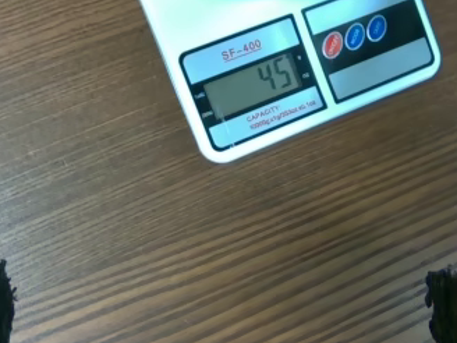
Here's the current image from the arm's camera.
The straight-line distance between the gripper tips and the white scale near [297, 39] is 0.178m.
